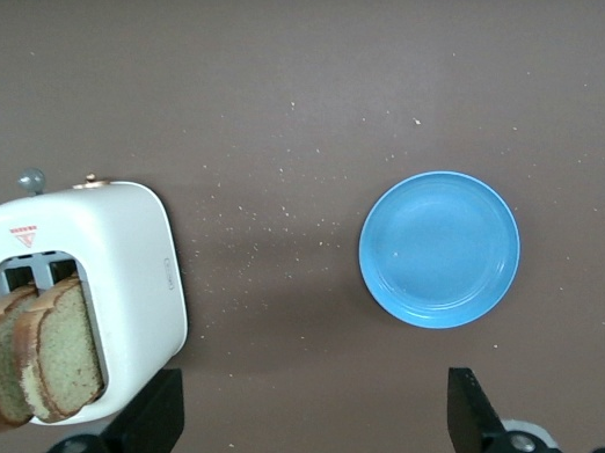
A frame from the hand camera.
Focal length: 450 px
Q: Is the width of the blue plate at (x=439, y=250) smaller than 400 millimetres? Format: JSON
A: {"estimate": true}
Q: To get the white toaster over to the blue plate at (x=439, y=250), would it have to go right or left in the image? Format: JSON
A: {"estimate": "right"}
